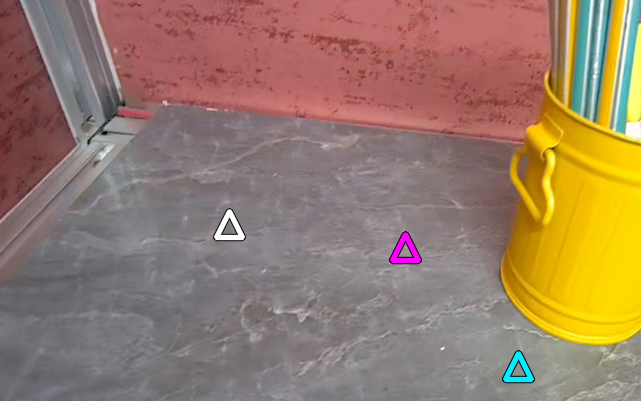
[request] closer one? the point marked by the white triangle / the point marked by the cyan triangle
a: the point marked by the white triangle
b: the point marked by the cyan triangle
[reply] b
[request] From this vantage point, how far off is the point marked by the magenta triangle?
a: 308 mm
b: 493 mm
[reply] a
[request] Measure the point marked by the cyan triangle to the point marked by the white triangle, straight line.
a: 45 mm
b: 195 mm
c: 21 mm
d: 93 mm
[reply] b
